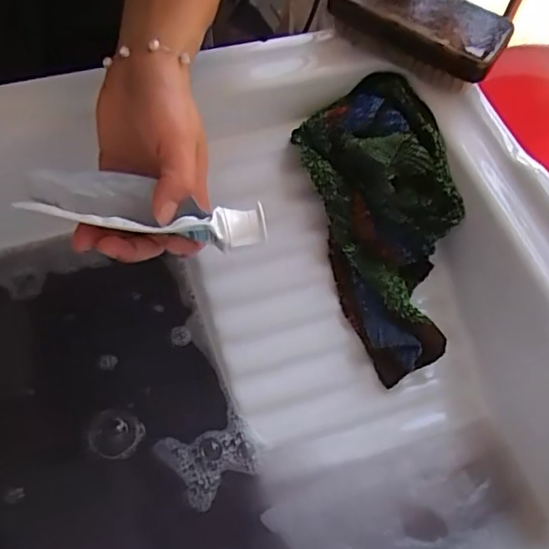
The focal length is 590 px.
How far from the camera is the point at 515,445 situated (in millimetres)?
450

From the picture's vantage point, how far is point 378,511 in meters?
0.43

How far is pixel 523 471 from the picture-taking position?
439 millimetres

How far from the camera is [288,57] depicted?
2.142 feet

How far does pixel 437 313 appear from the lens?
1.580ft

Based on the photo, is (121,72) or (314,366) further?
(314,366)

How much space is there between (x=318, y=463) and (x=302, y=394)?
0.173 feet

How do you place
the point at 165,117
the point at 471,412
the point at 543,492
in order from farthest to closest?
the point at 471,412
the point at 543,492
the point at 165,117

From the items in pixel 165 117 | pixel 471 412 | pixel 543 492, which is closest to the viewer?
pixel 165 117

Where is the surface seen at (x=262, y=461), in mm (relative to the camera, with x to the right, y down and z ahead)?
(-9, 140, 441)

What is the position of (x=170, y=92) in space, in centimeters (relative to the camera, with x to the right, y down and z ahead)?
(-6.1, -10.6, 34.4)

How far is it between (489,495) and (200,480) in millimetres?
218

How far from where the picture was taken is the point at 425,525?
429mm

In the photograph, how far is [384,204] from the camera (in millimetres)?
453

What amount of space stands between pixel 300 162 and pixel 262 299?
0.12 m

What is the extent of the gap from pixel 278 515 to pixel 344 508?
4.9cm

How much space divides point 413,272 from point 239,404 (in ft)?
0.57

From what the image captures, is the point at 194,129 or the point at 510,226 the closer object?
the point at 194,129

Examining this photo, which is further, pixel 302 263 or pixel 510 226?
pixel 302 263

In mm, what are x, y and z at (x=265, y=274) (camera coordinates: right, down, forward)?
(-8, 0, 486)

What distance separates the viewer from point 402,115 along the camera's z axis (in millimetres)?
472

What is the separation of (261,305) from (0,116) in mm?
256

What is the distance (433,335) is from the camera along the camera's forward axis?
45.5 centimetres
